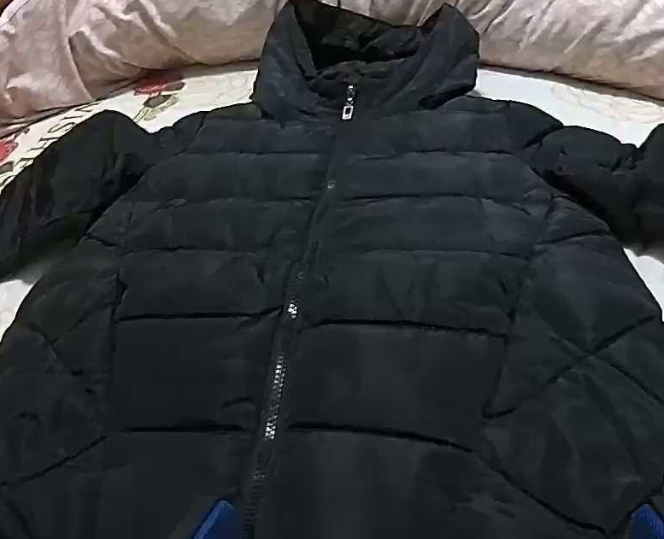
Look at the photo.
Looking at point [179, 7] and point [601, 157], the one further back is point [179, 7].
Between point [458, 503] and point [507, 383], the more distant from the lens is point [507, 383].
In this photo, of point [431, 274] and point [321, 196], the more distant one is point [321, 196].
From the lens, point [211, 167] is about 51.4 cm away.
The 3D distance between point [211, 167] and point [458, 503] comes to 39.7 cm.
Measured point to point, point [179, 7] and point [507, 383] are 78.5 cm apart.
